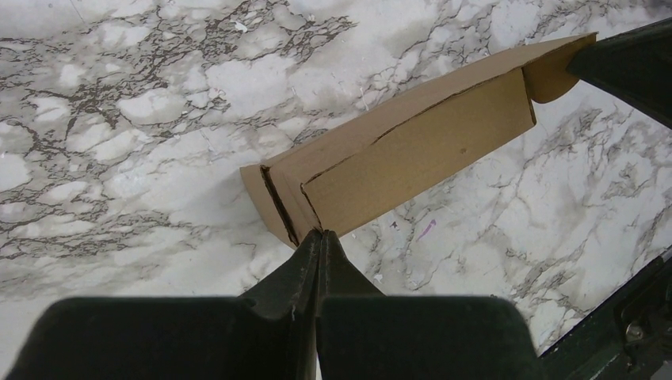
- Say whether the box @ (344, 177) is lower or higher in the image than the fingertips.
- In the image, the box @ (344, 177) appears higher than the fingertips.
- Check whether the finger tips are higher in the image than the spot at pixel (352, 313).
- Yes.
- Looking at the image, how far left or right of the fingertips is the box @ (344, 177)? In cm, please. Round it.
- It comes to 1 cm to the right.
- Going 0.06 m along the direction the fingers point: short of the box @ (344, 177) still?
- No.
